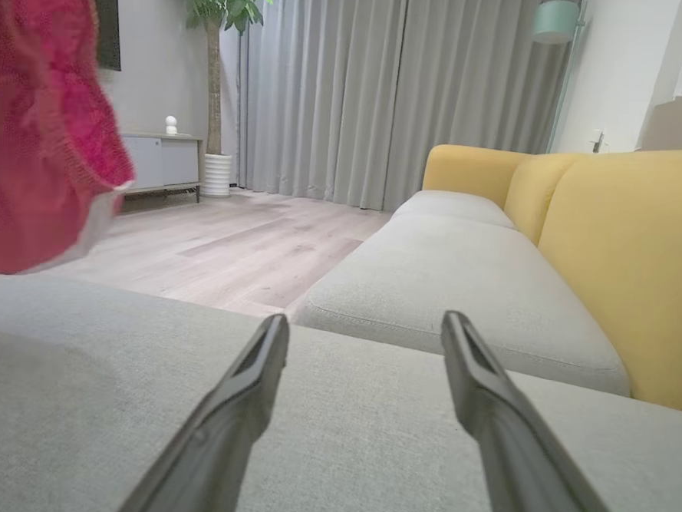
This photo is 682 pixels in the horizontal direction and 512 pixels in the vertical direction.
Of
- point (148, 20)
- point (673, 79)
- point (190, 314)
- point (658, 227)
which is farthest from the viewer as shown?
point (148, 20)

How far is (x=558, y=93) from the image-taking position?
122.97 inches

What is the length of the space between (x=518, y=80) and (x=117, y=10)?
2.941 metres

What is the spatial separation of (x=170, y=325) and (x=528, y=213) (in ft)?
5.359

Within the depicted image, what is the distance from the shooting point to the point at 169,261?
5.790 feet

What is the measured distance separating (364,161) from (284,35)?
1.344 metres

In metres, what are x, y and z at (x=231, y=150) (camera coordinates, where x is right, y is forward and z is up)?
(-1.113, 4.039, 1.069)

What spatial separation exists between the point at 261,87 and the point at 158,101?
112.7 cm

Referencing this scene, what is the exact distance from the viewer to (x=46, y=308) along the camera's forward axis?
45.5 cm

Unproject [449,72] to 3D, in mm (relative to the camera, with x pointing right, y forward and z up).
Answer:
(932, 3336, 1558)

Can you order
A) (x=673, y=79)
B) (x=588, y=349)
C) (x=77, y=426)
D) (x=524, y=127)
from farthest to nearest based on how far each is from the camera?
1. (x=524, y=127)
2. (x=673, y=79)
3. (x=588, y=349)
4. (x=77, y=426)

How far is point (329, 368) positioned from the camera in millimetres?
375

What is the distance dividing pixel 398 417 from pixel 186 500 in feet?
0.908

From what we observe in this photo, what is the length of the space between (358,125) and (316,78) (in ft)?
1.922

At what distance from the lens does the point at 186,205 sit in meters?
3.011

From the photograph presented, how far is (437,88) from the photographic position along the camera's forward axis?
3.392 m

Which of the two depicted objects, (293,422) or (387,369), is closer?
(293,422)

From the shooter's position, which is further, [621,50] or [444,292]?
[621,50]

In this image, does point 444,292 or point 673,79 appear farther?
point 673,79

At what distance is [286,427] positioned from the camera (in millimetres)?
281

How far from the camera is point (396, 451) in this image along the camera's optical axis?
0.267m

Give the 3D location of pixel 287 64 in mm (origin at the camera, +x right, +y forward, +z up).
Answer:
(-498, 3757, 1784)

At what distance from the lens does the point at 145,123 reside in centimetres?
296.7
